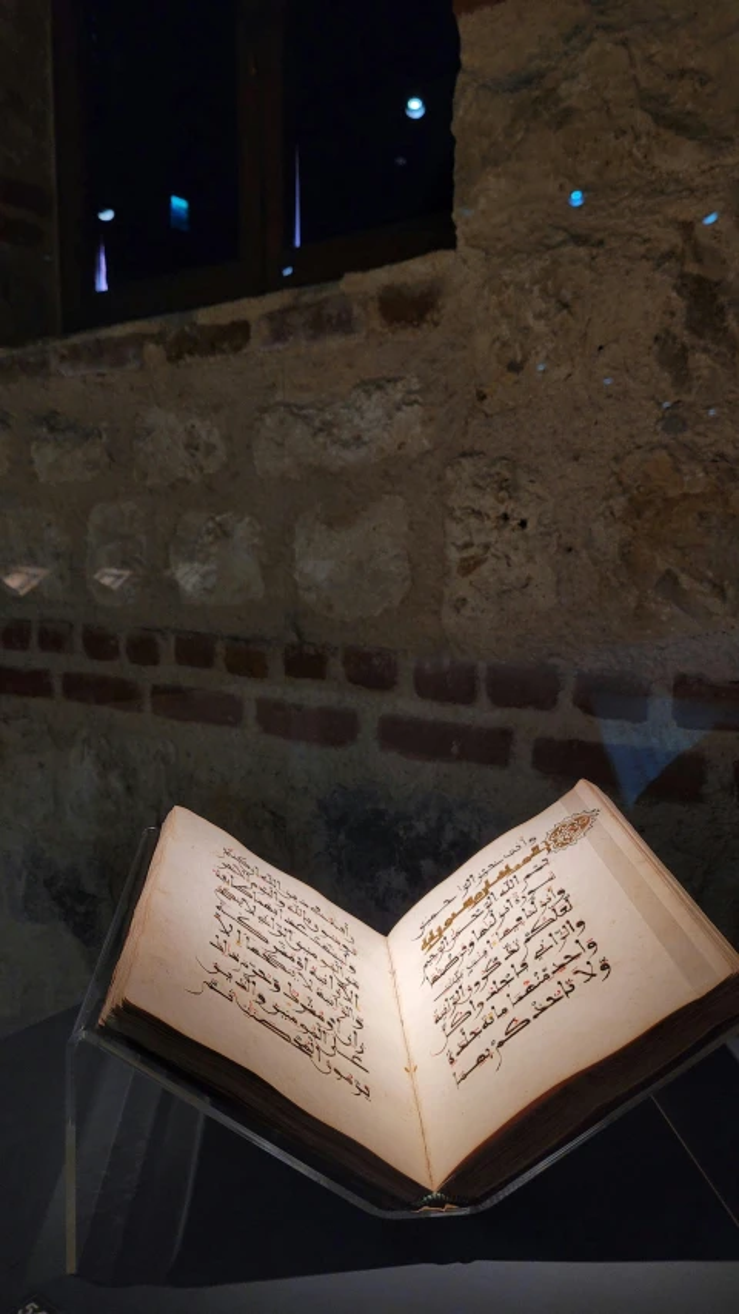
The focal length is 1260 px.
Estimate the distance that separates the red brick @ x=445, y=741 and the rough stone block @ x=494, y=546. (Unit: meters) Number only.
0.35
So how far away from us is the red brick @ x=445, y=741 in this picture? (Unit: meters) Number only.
2.20
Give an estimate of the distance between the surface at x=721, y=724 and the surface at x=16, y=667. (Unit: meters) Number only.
1.54
